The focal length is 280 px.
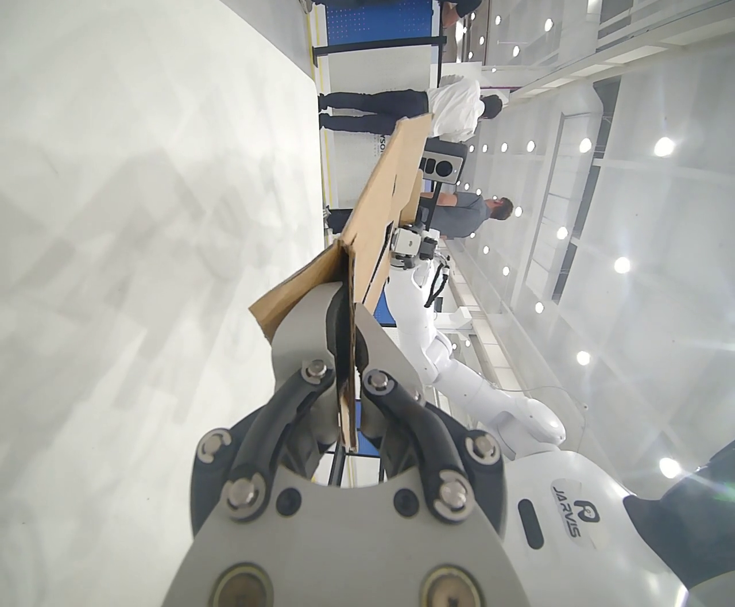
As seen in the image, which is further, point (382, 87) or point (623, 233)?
point (623, 233)

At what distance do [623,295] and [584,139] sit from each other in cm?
212.6

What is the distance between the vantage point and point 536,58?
147.96 inches

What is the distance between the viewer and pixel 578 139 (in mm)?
3496

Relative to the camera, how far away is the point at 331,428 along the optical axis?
0.09 m

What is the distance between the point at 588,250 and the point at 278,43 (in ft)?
13.45

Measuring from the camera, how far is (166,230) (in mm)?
201

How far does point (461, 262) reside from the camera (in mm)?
6463

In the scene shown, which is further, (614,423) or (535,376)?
(535,376)

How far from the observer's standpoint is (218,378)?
28.1 cm

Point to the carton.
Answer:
[378, 214]

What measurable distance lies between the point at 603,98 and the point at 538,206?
1.57 meters

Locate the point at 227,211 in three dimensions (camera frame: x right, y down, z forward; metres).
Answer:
(-0.128, -0.100, 0.281)

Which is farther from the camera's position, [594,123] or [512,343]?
[512,343]

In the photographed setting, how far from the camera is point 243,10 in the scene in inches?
50.85

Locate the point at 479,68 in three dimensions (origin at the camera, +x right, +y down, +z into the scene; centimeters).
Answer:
(195.5, -365.6, 396.6)

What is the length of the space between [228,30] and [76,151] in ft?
0.75

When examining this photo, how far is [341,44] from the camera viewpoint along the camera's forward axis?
2333mm
